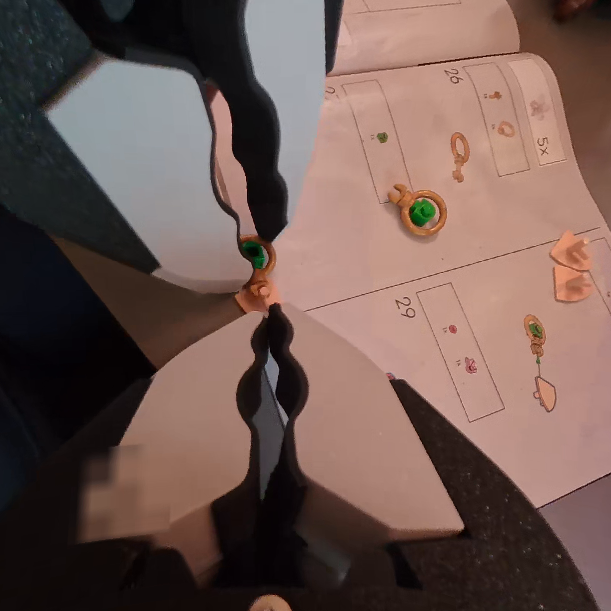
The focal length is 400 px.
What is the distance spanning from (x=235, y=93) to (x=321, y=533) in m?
0.099

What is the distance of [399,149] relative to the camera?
0.621 ft

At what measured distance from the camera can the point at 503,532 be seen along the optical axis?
63 millimetres

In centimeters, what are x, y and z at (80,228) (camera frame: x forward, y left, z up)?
(7.1, 4.1, 1.3)

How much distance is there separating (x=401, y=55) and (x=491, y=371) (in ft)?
0.501

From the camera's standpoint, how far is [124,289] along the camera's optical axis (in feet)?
0.455

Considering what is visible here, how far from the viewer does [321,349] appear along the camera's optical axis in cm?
10.5

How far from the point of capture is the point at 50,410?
22.4cm

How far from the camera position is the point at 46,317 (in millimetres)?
253

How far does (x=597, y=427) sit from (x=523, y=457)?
0.039 metres

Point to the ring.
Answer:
(257,257)

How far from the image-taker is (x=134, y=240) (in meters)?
0.082

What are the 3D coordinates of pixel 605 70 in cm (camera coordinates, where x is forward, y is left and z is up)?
(24.4, -15.8, 12.2)

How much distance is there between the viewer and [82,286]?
0.264 meters

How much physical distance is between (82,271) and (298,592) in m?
0.127

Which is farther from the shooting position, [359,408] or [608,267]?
[608,267]

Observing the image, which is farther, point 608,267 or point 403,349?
point 608,267
